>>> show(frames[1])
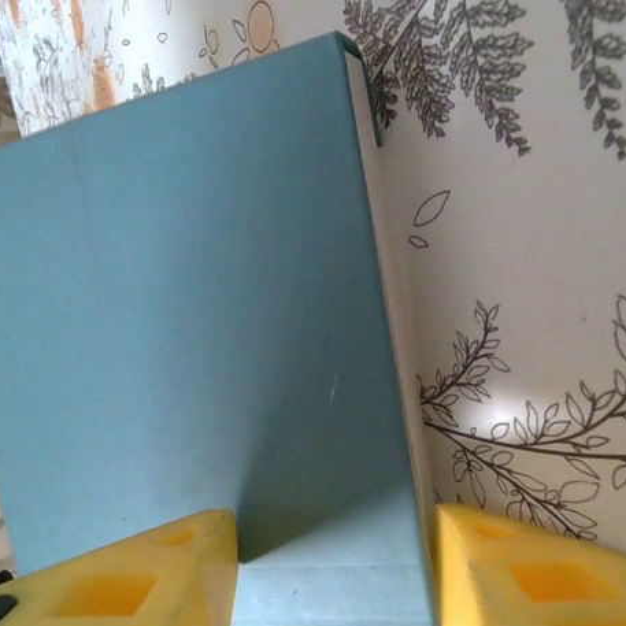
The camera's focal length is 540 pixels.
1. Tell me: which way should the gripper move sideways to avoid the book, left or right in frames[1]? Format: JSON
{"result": "right"}
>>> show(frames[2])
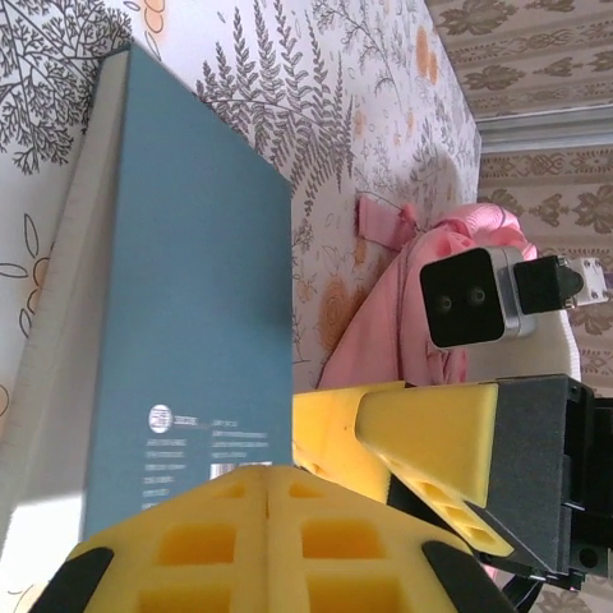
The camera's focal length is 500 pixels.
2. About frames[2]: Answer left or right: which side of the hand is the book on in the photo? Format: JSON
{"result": "left"}
